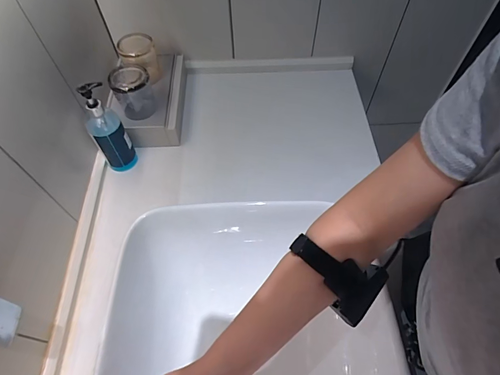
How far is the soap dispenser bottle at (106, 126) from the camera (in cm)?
63.6
